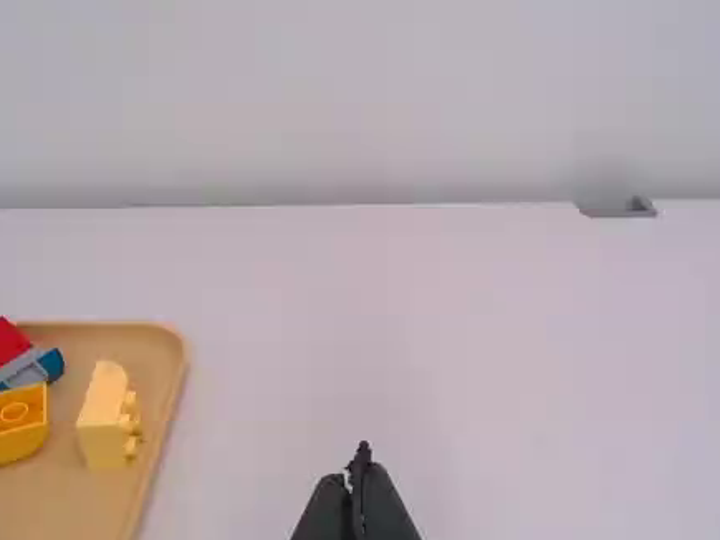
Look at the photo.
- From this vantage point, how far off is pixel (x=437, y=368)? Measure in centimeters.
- 39.2 cm
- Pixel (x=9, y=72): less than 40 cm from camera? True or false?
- false
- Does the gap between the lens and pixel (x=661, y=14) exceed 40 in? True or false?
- false
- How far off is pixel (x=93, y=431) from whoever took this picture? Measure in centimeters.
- 30.6 cm
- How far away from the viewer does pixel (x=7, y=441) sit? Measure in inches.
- 12.3 in
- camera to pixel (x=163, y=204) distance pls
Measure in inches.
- 23.3 in
